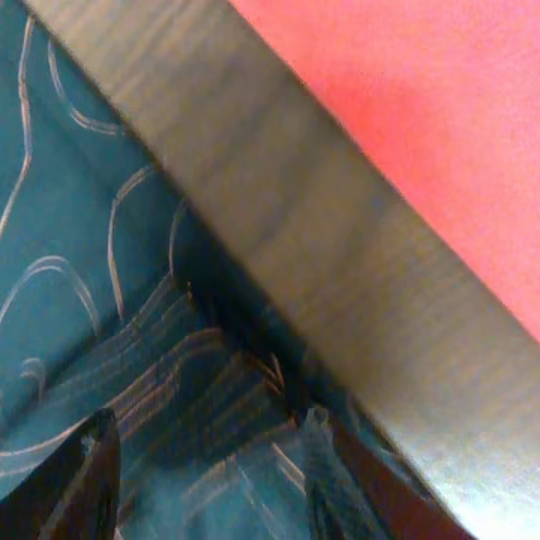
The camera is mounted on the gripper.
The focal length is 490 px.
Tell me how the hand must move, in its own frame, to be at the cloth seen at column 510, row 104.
Right 7.2 cm / up 5.9 cm / forward 5.0 cm.
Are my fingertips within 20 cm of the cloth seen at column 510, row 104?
Yes.
